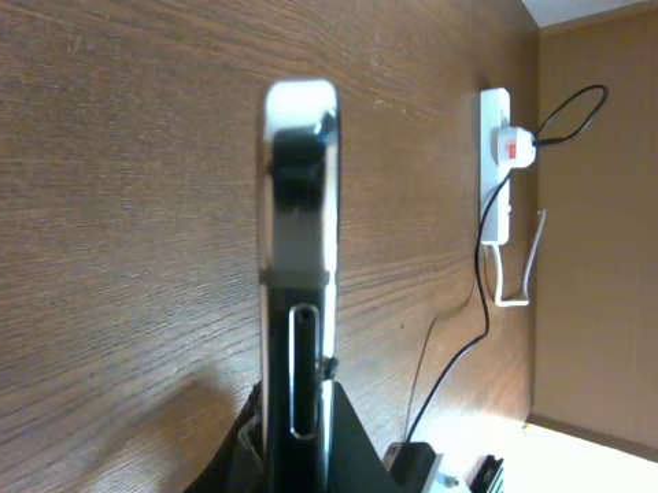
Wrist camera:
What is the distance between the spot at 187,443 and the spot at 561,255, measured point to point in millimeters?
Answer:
875mm
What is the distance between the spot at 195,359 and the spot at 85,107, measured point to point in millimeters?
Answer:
128mm
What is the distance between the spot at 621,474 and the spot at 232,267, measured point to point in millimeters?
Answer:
986mm
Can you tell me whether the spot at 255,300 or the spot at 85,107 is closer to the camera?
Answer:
the spot at 85,107
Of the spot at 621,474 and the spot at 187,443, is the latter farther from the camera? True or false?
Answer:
false
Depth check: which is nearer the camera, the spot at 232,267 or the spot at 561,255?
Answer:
the spot at 232,267
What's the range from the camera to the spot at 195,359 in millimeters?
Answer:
224mm
